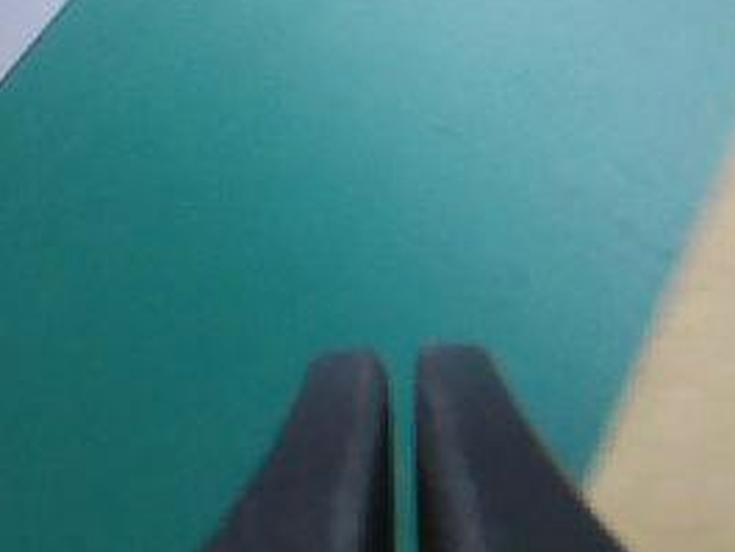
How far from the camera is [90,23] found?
550 millimetres

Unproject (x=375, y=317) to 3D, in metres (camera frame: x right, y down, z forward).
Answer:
(0.003, 0.013, 0.441)

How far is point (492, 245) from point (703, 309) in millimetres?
71

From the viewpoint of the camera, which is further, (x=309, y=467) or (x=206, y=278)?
(x=206, y=278)

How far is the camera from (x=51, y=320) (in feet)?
1.70

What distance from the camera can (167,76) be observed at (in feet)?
1.70

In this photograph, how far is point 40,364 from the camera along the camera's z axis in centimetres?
51.3

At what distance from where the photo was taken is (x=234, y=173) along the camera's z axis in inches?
19.21

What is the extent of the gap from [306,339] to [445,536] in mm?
362

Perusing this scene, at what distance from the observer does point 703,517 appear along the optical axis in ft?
1.22

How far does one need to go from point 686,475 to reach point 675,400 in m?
0.02

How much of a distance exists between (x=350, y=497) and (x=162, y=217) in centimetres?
41.6

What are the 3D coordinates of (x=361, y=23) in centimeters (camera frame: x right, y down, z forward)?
(-0.2, -8.9, 47.5)

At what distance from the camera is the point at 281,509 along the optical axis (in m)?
0.09

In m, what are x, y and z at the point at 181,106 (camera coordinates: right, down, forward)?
(-0.070, -0.063, 0.511)

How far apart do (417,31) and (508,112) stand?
50 millimetres

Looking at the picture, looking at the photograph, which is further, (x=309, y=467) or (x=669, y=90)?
(x=669, y=90)

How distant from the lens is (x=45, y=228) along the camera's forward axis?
533 mm

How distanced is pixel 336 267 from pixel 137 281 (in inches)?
3.38

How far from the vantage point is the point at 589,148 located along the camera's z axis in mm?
415
